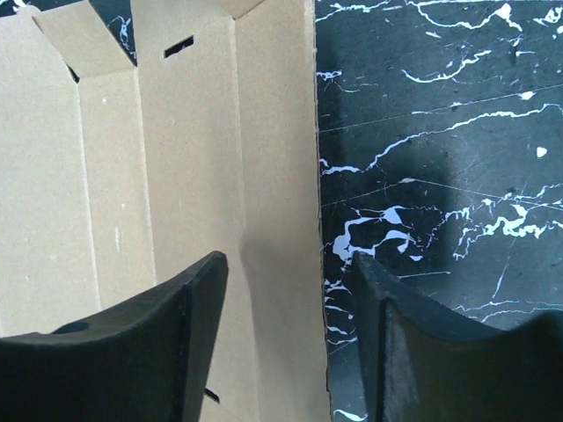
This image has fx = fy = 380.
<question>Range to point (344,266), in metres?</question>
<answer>It's roughly 0.202 m from the lens.</answer>
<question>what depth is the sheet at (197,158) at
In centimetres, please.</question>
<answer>19.1 cm from the camera.</answer>
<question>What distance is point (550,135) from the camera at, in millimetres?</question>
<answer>It's 166 mm away.</answer>
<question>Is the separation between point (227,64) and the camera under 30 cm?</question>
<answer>Yes</answer>
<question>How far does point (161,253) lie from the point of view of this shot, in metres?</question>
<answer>Depth: 0.221 m.</answer>
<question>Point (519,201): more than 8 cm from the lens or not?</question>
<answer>Yes</answer>
